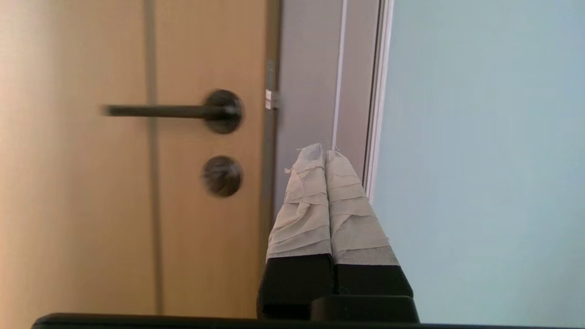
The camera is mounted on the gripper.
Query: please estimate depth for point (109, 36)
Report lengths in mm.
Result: It's 383 mm away.
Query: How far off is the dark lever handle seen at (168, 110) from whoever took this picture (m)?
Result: The dark lever handle seen at (168, 110) sits about 0.371 m away.
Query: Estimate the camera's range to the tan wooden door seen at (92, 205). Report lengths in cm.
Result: Around 42.1 cm.
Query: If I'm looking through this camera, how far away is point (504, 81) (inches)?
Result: 13.9 in, roughly.
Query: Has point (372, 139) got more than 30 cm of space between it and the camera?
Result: Yes
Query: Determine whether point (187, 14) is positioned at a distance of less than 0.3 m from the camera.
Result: No
